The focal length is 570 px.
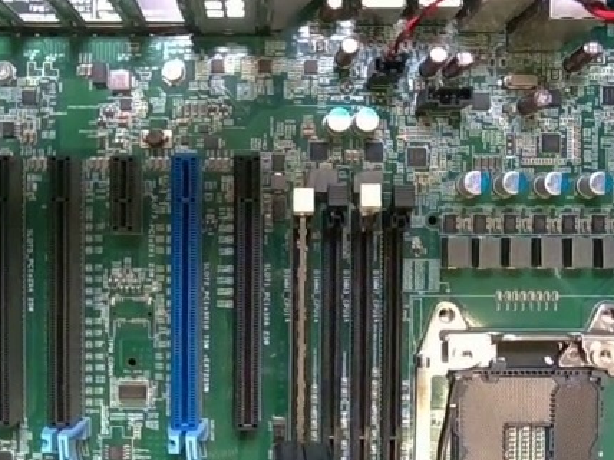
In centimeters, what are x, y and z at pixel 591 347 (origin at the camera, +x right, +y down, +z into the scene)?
(9.6, 4.0, 19.6)

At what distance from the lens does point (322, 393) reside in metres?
0.19

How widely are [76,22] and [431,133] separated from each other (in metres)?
0.12

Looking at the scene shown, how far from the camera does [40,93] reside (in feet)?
0.62

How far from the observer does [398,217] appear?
0.18 metres

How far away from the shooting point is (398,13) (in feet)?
0.61

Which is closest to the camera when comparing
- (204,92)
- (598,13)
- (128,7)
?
(598,13)

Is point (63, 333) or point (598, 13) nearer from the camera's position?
point (598, 13)

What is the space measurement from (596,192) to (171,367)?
0.15 metres

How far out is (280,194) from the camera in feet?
0.64

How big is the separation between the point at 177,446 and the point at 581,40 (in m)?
0.19

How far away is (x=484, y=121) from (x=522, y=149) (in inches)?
0.65

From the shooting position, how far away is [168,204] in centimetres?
19.1

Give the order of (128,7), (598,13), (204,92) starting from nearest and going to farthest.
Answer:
(598,13)
(128,7)
(204,92)

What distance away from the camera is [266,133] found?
0.637ft

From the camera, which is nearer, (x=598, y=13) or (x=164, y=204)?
(x=598, y=13)

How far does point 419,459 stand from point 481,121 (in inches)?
4.65

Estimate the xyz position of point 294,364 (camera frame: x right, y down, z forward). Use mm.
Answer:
(-4, 46, 191)

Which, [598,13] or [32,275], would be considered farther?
[32,275]

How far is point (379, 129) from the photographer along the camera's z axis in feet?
0.65

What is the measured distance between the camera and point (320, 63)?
19.6cm

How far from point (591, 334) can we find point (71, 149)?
7.45 inches

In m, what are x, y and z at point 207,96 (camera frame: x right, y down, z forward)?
(-0.034, -0.046, 0.193)
